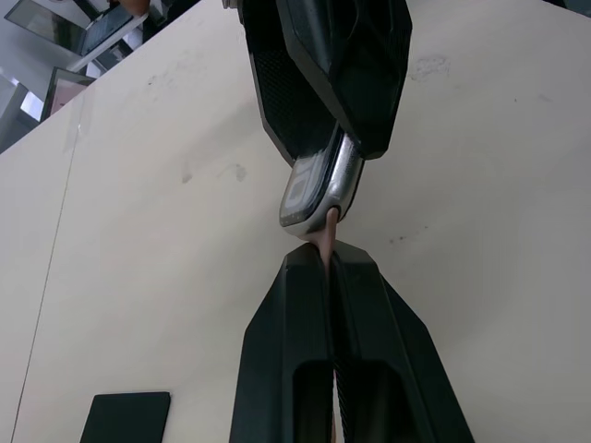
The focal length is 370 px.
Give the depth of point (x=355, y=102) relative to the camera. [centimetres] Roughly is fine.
Roughly 8cm.
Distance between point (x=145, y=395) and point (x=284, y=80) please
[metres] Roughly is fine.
Roughly 0.17m.
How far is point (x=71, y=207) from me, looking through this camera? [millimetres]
Roughly 364mm.
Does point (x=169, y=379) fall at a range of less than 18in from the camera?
Yep.
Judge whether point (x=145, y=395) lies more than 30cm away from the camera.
Nope.
